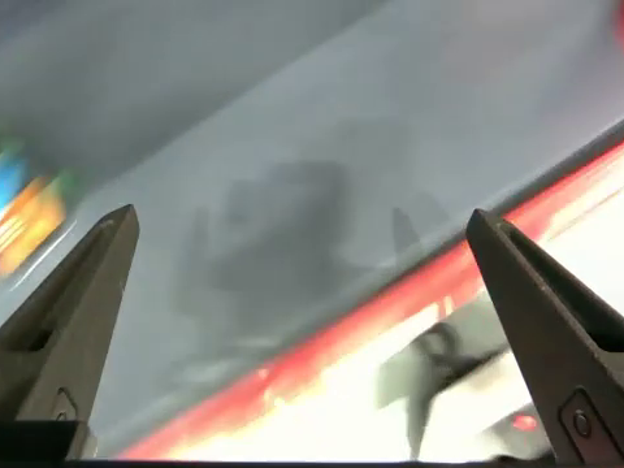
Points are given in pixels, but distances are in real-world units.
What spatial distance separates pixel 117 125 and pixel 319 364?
0.203 meters

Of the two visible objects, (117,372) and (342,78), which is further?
(342,78)

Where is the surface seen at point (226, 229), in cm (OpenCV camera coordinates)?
(-5.0, -0.2, 24.6)

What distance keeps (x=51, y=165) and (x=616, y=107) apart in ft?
1.116

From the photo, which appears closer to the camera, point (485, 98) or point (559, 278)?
point (559, 278)

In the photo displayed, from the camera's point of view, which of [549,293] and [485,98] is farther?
[485,98]

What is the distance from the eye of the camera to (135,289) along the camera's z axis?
0.791 feet

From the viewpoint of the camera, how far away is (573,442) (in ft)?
0.284

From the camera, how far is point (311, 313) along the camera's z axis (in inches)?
8.84

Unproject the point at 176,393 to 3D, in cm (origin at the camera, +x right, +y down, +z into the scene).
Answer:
(-7.2, 8.5, 21.9)

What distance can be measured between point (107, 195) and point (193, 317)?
0.333 feet

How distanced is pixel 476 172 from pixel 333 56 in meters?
0.114

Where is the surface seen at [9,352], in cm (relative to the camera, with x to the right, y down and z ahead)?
(-5.5, 2.2, 7.3)

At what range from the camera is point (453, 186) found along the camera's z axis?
23.9cm

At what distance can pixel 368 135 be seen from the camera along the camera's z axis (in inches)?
10.01

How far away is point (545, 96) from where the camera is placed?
25.0 cm

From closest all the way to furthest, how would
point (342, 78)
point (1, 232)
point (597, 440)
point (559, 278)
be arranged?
point (597, 440)
point (559, 278)
point (1, 232)
point (342, 78)

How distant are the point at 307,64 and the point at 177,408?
219 millimetres

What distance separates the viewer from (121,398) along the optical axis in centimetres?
22.1

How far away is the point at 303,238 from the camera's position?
9.41 inches

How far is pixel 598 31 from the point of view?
0.847 ft

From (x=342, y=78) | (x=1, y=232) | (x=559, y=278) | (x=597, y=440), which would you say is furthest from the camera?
(x=342, y=78)

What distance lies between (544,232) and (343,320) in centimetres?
11.7
